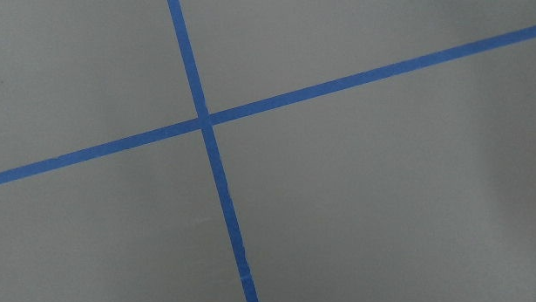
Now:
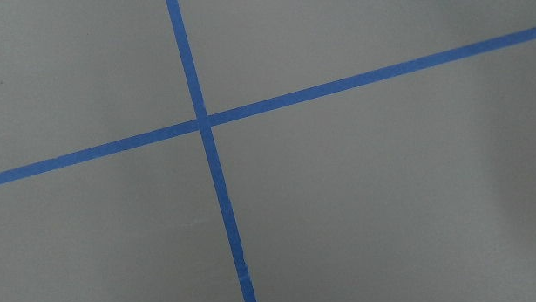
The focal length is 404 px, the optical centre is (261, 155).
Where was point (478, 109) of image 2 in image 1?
[480, 107]
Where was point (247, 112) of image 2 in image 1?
[248, 111]
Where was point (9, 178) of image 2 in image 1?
[9, 178]
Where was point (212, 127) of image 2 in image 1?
[213, 126]
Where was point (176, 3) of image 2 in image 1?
[177, 2]
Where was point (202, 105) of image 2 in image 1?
[203, 104]
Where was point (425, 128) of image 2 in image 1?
[427, 127]
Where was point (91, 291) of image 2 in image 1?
[92, 290]
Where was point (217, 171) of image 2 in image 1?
[218, 170]
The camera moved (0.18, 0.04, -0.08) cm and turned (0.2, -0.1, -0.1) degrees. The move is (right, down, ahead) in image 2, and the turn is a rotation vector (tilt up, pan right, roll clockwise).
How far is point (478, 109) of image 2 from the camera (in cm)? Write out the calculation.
Same point in image 1: (480, 107)
Lens distortion: small
With the camera's turn undone = (480, 107) rotated by (-0.2, 0.1, 0.1) degrees = (481, 109)
Shift in x = 481 - 478 = 3 px, too small to triangulate
Depth ~ 35.3 cm
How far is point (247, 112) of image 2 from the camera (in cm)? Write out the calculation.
Same point in image 1: (248, 111)
Lens distortion: small
With the camera's turn undone = (248, 111) rotated by (-0.2, 0.1, 0.1) degrees = (249, 112)
Shift in x = 249 - 247 = 2 px, too small to triangulate
Depth ~ 35.7 cm
